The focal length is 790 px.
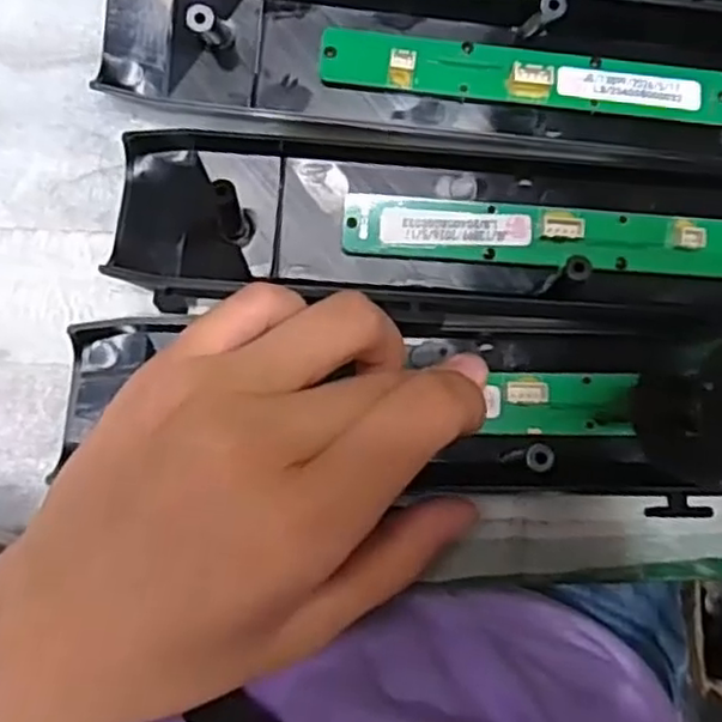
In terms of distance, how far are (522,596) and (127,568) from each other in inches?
11.46

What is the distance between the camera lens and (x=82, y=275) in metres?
0.254

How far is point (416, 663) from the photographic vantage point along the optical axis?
0.362 meters

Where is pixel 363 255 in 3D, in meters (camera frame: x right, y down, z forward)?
(0.001, -0.035, 0.252)

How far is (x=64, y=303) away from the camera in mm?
254

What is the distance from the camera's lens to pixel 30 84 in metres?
0.256

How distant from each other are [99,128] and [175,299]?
67 mm

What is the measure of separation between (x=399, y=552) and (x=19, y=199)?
159mm

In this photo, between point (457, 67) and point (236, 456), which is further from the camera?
point (457, 67)

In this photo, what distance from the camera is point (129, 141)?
0.246m

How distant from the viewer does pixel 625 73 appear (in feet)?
0.823

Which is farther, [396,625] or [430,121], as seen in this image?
[396,625]

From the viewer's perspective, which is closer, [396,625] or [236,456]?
[236,456]

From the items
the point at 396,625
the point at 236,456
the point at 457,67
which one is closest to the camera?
the point at 236,456

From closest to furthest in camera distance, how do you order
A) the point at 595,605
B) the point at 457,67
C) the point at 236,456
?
the point at 236,456 < the point at 457,67 < the point at 595,605

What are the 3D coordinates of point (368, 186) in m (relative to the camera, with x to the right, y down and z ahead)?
(0.003, -0.058, 0.255)

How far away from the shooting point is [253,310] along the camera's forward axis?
21.5 cm

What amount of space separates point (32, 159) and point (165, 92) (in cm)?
4.7

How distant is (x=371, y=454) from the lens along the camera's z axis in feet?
0.617

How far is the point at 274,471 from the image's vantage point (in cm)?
18.5

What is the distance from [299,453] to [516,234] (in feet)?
0.360

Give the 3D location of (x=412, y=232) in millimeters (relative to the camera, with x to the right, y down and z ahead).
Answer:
(17, -42, 250)

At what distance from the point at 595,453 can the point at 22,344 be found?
0.180 m
